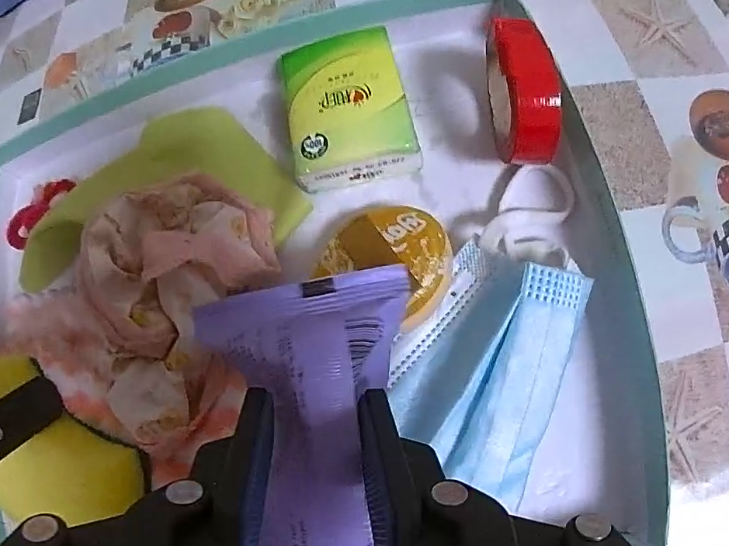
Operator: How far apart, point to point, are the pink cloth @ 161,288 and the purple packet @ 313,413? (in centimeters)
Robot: approx. 6.8 centimeters
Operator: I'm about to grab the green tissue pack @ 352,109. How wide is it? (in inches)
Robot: approx. 1.9 inches
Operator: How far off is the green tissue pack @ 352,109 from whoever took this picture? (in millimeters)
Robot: approx. 173 millimeters
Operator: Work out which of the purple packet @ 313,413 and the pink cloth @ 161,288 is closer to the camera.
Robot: the purple packet
